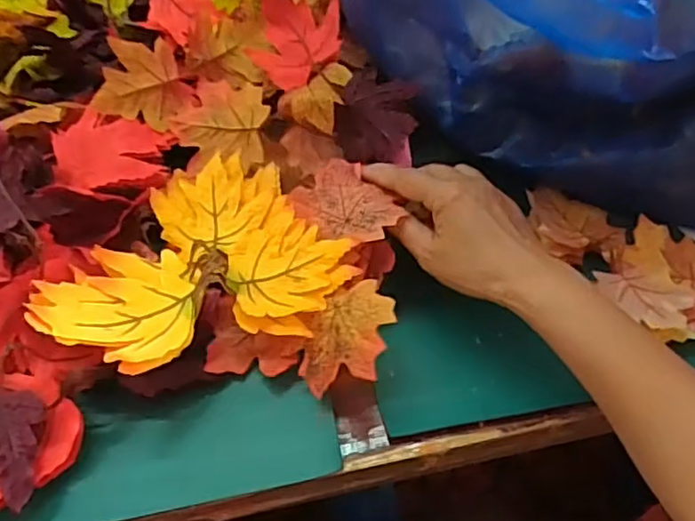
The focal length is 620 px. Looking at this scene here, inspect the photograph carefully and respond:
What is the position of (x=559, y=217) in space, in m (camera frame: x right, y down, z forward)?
(0.175, -0.036, 0.514)

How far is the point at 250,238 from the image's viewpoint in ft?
1.50

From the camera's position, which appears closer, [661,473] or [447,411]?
[661,473]

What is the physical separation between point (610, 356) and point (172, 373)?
0.28 meters

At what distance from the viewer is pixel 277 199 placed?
0.48m

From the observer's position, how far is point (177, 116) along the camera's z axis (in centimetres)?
53.4

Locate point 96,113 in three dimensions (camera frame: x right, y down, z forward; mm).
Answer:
(-204, -120, 506)

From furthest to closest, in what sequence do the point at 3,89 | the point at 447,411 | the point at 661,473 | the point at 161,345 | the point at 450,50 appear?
1. the point at 3,89
2. the point at 450,50
3. the point at 447,411
4. the point at 161,345
5. the point at 661,473

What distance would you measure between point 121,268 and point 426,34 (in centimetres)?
29.5

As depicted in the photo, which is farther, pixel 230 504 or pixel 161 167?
pixel 161 167

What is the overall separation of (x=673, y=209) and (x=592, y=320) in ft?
0.63

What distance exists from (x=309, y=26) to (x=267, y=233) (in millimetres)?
212

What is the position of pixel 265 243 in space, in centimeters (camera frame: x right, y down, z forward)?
(-6.0, -1.3, 45.3)

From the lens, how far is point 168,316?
0.40 m

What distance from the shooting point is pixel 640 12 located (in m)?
0.36

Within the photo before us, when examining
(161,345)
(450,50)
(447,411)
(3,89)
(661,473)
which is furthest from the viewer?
(3,89)

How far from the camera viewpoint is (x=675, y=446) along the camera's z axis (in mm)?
329

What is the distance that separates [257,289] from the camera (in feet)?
1.42

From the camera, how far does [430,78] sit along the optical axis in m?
0.51

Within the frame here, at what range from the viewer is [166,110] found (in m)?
0.54

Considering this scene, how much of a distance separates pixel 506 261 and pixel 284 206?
17.4 centimetres

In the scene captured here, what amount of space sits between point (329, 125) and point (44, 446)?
0.31m
